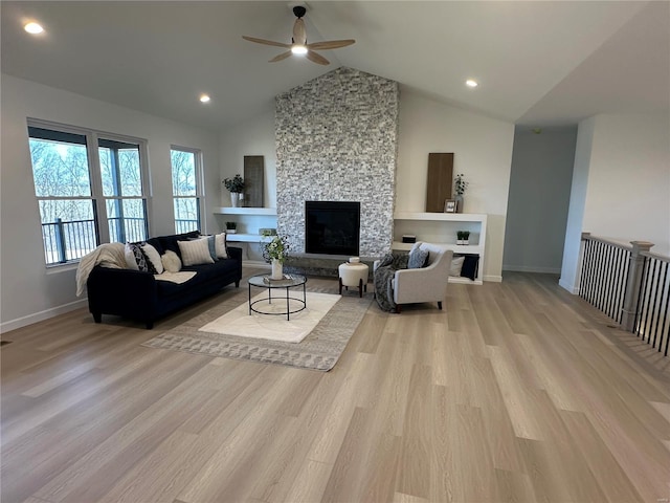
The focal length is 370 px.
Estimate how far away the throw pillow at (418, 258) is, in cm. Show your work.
Opposite edges: (408, 259), (428, 259)
Physical size ≈ 27.6 cm
Size in pixels = 428 - 408 = 20 px
Distance = focal length × physical size / size in pixels = 370 × 27.6 / 20 = 510.6 cm
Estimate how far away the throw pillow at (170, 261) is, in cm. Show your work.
Opposite edges: (171, 250), (171, 272)
Physical size ≈ 30.2 cm
Size in pixels = 272 - 250 = 22 px
Distance = focal length × physical size / size in pixels = 370 × 30.2 / 22 = 507.9 cm
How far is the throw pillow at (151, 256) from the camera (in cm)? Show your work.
Opposite edges: (144, 242), (162, 272)
Physical size ≈ 43.3 cm
Size in pixels = √((162 - 144)² + (272 - 242)²) = 35 px
Distance = focal length × physical size / size in pixels = 370 × 43.3 / 35 = 457.7 cm
